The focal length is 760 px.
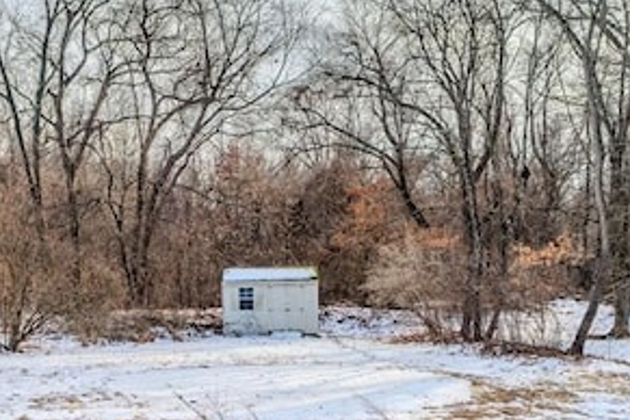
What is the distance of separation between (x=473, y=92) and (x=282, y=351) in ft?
28.2

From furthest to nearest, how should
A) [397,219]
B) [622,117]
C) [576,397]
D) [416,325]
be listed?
[397,219], [416,325], [622,117], [576,397]

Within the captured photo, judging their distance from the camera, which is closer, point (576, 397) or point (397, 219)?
point (576, 397)

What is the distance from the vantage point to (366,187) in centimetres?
2593

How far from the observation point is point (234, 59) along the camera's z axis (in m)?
25.2

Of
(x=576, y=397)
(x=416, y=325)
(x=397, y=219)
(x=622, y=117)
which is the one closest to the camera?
(x=576, y=397)

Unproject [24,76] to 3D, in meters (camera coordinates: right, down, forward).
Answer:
(-8.92, -4.08, 22.99)

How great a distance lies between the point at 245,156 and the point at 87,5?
282 inches

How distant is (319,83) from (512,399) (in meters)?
16.6

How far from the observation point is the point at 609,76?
1877 centimetres

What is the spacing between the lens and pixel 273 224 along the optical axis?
25.7 meters

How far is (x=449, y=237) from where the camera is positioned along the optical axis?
20410mm

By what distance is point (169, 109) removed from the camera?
25136 millimetres

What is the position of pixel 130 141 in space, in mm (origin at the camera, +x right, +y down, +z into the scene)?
(-6590, -2413, 26871)

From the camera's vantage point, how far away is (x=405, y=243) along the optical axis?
1972 cm

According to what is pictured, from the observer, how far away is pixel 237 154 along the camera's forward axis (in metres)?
26.5

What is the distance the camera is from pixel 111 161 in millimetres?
26762

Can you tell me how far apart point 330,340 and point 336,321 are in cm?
446

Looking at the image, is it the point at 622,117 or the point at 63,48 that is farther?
the point at 63,48

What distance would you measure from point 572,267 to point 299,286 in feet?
26.9

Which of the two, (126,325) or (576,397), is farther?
(126,325)

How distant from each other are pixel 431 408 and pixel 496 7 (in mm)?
11649

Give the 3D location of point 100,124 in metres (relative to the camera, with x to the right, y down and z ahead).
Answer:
(-6.70, -2.65, 23.43)
